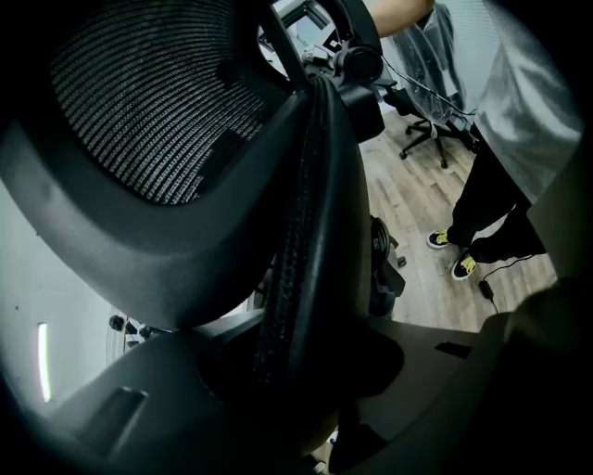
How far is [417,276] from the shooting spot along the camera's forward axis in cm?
69.9

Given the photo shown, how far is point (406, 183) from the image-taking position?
92.6cm

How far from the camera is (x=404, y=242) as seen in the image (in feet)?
2.712

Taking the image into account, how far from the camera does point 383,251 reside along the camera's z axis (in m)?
0.315

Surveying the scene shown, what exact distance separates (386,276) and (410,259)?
60.8cm

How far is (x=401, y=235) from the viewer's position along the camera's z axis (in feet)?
2.802

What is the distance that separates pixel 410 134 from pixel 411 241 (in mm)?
1191

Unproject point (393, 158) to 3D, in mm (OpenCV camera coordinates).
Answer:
(931, -773, 1074)

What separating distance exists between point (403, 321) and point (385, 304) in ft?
1.735

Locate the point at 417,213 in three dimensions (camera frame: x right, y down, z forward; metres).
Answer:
(0.867, -0.178, 0.810)

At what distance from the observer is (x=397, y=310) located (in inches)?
28.05

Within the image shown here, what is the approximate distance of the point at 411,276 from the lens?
0.725 m

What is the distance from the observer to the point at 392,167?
1057 mm

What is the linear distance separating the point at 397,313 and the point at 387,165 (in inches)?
49.06

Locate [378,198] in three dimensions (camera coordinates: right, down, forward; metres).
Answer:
(0.704, -0.348, 1.073)

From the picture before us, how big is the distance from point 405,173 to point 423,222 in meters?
0.481

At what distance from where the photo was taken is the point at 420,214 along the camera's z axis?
79.5cm
